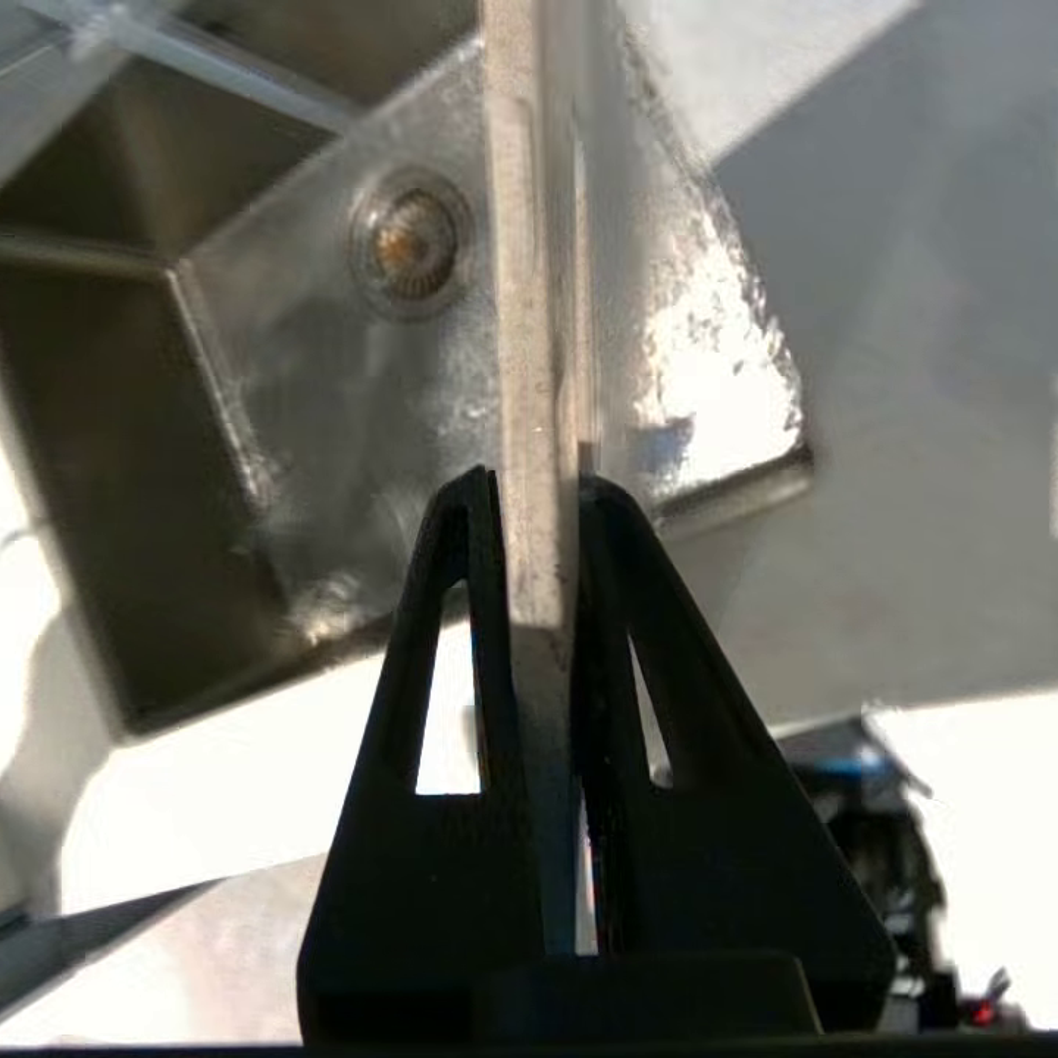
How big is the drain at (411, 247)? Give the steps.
Real span ≈ 11.1 cm
Endpoints: (411, 169), (411, 318)
Span in the image = 318 − 169 = 149 px
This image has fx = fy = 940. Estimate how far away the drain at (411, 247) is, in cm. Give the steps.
Distance from the camera = focal length × real span ÷ span in the image = 940 × 11.1 ÷ 149 = 70.0 cm
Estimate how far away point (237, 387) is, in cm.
82.5
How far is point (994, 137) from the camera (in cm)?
35.8
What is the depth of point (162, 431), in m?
0.783
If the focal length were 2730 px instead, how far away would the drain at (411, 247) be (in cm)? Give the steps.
Distance from the camera = focal length × real span ÷ span in the image = 2730 × 11.1 ÷ 149 = 203.4 cm
